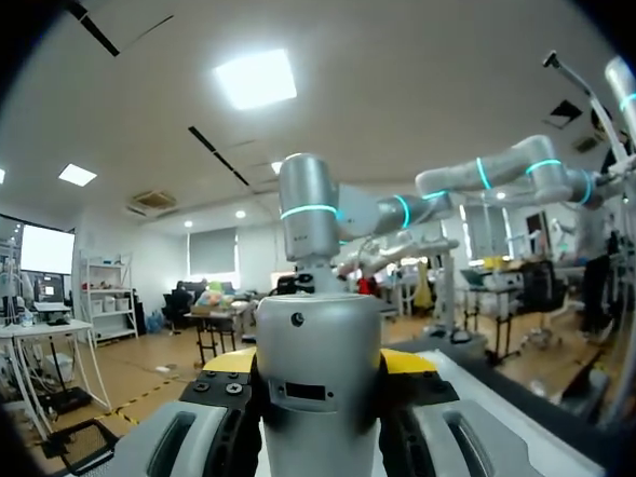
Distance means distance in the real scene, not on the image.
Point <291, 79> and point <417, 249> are 1.72 metres apart.
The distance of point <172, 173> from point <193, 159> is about 0.52 metres.
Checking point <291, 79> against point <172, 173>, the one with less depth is point <291, 79>.
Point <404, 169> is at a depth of 3.51 metres.
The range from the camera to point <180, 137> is 2.09 metres.
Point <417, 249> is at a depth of 1.59 metres.
